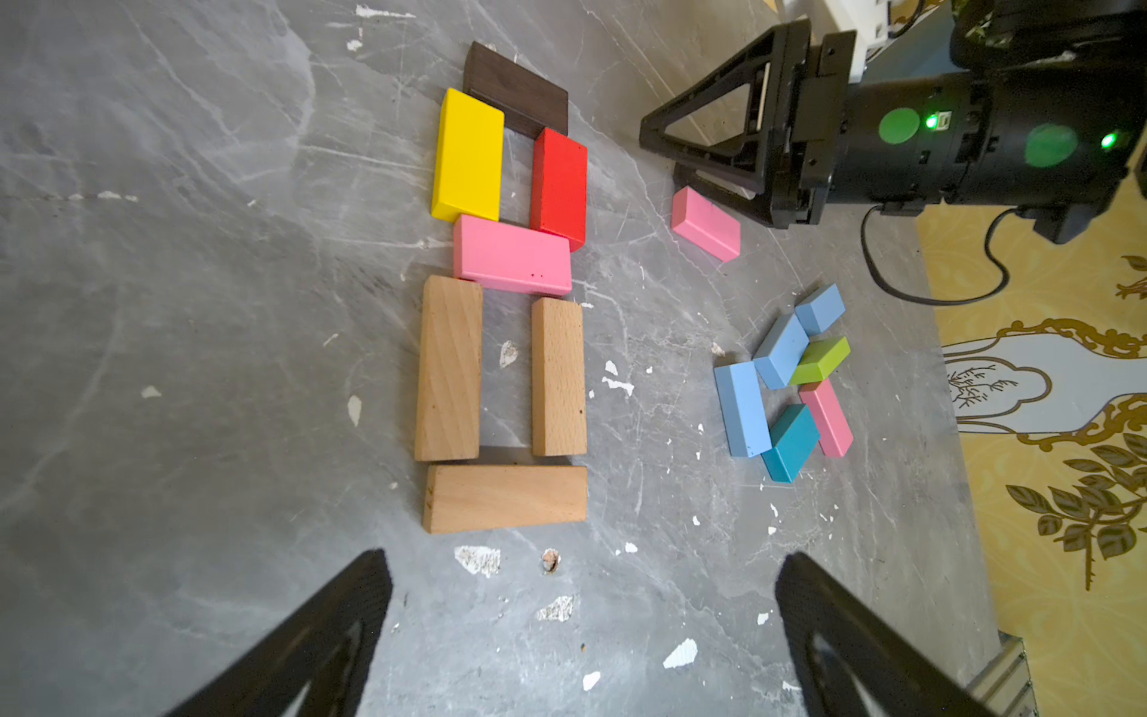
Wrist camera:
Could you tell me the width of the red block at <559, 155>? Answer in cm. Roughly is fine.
Around 3 cm across.
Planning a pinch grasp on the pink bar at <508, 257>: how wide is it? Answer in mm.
About 31 mm across.
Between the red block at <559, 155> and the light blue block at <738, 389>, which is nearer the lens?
The red block, I think.
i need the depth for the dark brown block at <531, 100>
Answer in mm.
It's 225 mm away.
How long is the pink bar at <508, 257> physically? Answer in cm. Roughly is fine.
I make the pink bar at <508, 257> about 6 cm.
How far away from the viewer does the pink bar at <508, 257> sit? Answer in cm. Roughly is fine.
The pink bar at <508, 257> sits about 20 cm away.
